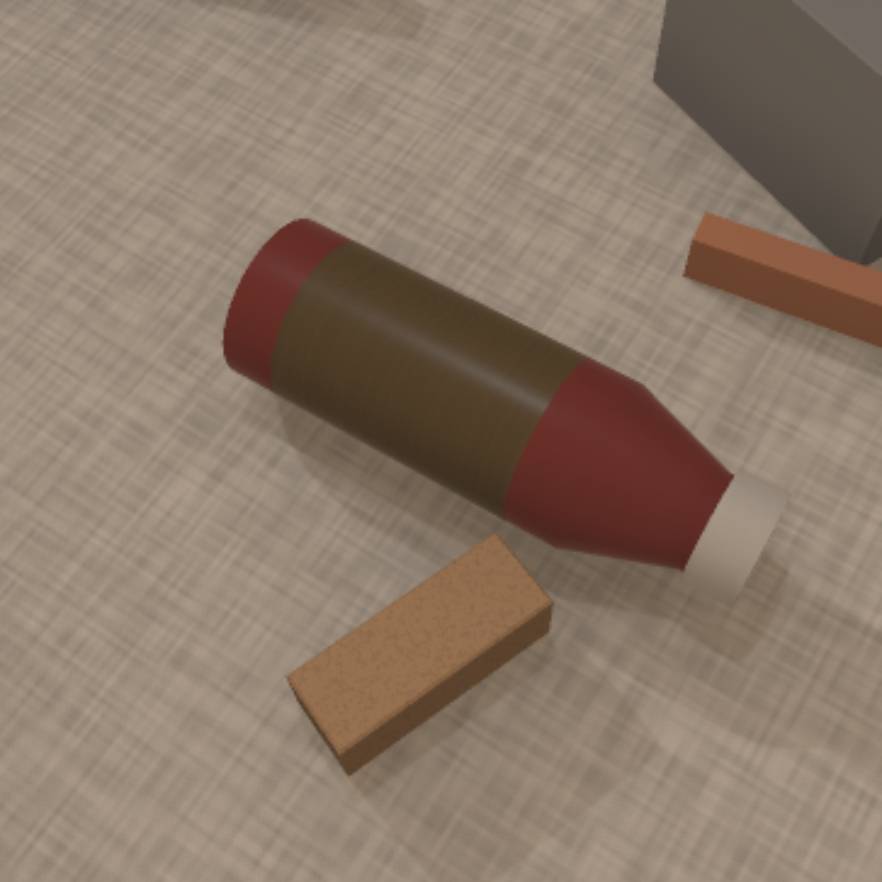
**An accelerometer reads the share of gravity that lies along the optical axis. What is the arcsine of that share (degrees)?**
about 63°

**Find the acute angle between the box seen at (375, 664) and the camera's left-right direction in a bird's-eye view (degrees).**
about 36°

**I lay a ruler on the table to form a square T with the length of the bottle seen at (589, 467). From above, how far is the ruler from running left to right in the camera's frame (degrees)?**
about 55°

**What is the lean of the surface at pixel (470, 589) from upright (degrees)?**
about 90°

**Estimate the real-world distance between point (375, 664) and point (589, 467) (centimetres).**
about 6.5 centimetres

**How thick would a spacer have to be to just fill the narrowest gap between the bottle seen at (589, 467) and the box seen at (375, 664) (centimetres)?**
about 0.5 centimetres

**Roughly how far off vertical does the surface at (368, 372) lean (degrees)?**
about 49°

